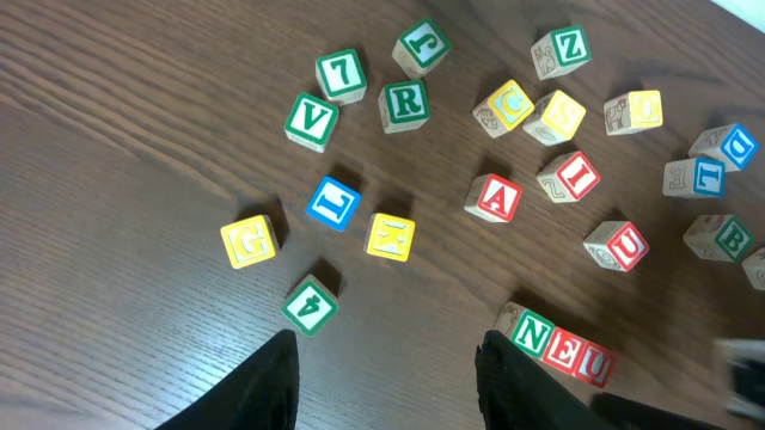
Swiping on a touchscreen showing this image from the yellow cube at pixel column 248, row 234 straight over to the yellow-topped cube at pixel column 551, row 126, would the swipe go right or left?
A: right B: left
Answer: A: right
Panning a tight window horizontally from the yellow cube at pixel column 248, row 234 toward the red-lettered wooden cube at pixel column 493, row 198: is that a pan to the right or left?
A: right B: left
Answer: A: right
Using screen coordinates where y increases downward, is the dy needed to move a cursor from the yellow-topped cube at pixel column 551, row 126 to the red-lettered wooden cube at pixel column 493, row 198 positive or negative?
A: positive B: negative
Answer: A: positive
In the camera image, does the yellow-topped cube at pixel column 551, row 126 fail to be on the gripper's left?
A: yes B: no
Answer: A: yes
